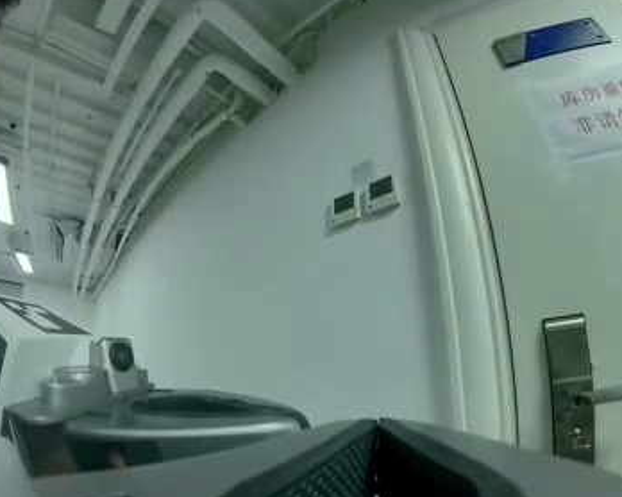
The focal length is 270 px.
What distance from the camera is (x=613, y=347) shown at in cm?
22.5

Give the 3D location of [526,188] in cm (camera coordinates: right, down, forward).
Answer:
(38.4, -12.5, 39.4)

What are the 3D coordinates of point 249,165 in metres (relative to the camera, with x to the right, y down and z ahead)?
(-0.271, -0.358, 1.190)

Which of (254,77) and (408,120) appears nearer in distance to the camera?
(408,120)

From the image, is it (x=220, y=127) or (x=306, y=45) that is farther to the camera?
(x=220, y=127)

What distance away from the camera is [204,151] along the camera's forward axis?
174.4 centimetres

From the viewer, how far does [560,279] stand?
316mm

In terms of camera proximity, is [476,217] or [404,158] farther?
[404,158]

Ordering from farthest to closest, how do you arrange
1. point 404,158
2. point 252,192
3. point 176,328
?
point 176,328 > point 252,192 > point 404,158

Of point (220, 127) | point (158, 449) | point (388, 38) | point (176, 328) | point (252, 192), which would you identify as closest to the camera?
point (158, 449)

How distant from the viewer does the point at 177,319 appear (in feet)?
4.46

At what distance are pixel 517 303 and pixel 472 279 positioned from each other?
89 millimetres

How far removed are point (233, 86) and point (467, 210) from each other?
1340 millimetres

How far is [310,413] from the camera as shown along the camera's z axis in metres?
0.60

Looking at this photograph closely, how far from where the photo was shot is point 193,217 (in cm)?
151.8

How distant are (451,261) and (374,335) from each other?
22.5cm

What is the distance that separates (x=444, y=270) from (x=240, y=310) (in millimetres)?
712

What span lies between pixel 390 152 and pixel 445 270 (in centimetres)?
35.3

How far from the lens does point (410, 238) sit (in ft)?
1.78

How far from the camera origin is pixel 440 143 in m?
0.54

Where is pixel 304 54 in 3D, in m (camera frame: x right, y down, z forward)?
(-0.065, -0.872, 1.130)

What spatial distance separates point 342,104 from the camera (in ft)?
2.81

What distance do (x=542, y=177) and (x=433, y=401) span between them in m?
0.47
